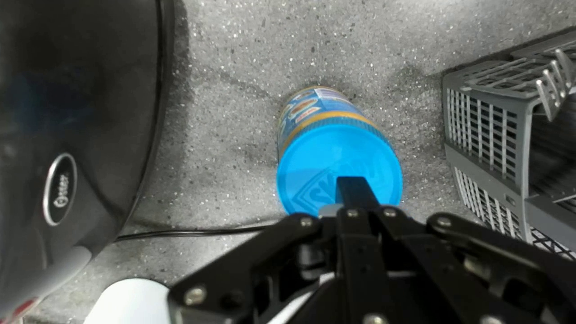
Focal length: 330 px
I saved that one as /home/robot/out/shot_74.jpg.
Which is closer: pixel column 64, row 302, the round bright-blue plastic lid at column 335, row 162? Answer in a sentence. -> In this photo, of pixel column 64, row 302 and the round bright-blue plastic lid at column 335, row 162, the one closer to the camera is the round bright-blue plastic lid at column 335, row 162.
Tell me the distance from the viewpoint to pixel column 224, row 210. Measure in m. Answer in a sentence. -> Pixel column 224, row 210 has a depth from the camera of 0.340 metres.
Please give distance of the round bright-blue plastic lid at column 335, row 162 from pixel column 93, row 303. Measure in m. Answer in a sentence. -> The distance of the round bright-blue plastic lid at column 335, row 162 from pixel column 93, row 303 is about 0.352 metres.
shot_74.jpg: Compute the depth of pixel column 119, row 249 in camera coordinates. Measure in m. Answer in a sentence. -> Measured from the camera, pixel column 119, row 249 is 0.350 metres away.
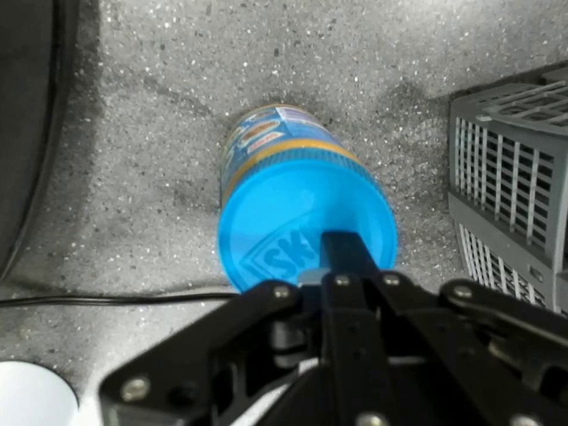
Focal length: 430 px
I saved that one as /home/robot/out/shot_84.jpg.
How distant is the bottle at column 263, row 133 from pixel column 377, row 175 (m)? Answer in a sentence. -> The segment joining pixel column 377, row 175 and the bottle at column 263, row 133 has a length of 0.125 metres.
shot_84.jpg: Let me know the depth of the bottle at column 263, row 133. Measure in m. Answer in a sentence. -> The photo places the bottle at column 263, row 133 at a depth of 0.211 metres.
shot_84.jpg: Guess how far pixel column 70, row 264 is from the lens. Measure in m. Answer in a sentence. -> Pixel column 70, row 264 appears at a camera distance of 0.304 metres.
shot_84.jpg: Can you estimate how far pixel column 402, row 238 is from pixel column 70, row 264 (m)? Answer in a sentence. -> Pixel column 70, row 264 and pixel column 402, row 238 sit about 0.245 metres from each other.
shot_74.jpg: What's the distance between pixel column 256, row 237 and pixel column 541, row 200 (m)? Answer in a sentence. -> Taking depth into account, pixel column 256, row 237 and pixel column 541, row 200 are 0.196 metres apart.
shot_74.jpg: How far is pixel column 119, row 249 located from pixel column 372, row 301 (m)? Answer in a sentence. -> The distance from pixel column 119, row 249 to pixel column 372, row 301 is 0.345 metres.
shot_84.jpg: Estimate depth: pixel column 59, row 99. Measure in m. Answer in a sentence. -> Pixel column 59, row 99 lies at roughly 0.231 metres from the camera.
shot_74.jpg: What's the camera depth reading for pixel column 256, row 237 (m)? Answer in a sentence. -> Pixel column 256, row 237 sits 0.111 metres from the camera.
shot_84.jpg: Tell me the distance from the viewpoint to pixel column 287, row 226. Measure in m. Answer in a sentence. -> From where the picture was taken, pixel column 287, row 226 is about 0.169 metres away.
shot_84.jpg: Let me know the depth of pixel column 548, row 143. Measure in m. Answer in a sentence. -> Judging by eye, pixel column 548, row 143 is 0.203 metres from the camera.
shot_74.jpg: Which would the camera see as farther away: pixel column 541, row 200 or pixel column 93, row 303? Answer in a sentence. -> When pixel column 541, row 200 and pixel column 93, row 303 are compared by camera distance, the farther is pixel column 93, row 303.
